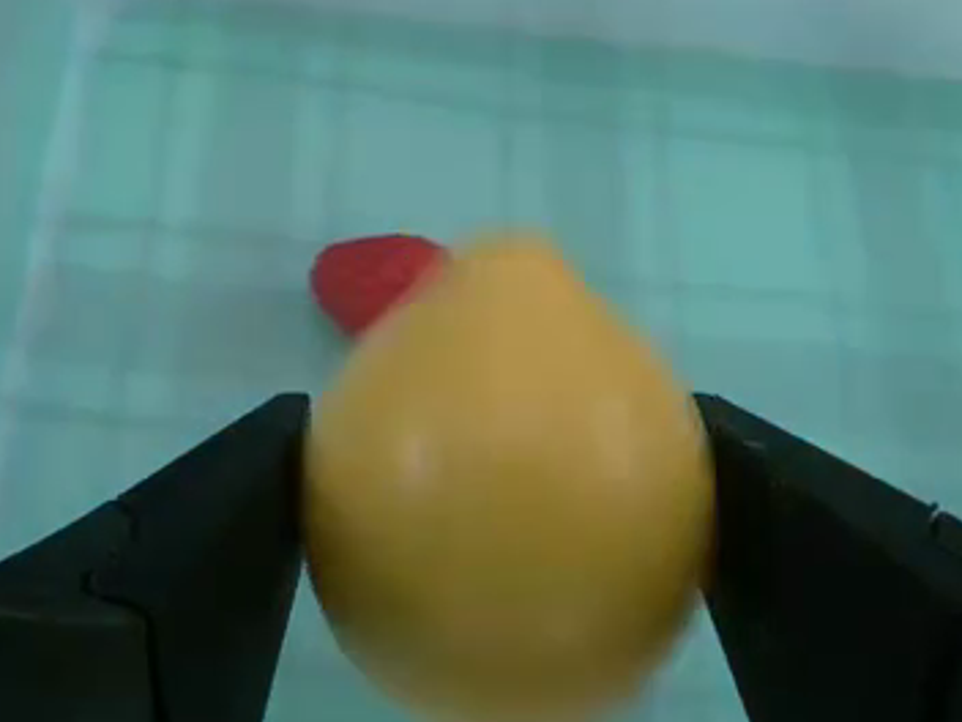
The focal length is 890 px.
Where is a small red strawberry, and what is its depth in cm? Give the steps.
Location: (370, 269)
Endpoints: (322, 309), (406, 235)
Apparent span = √((406 − 322)² + (309 − 235)²) = 112 px
Real span ≈ 2.1 cm
Distance from the camera = focal length × real span ÷ apparent span = 890 × 2.1 ÷ 112 = 16.7 cm
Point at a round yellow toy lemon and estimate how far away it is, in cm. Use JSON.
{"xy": [509, 474], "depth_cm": 7.5}
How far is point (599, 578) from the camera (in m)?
0.075
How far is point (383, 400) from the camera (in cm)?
8.1
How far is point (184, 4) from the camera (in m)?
0.195
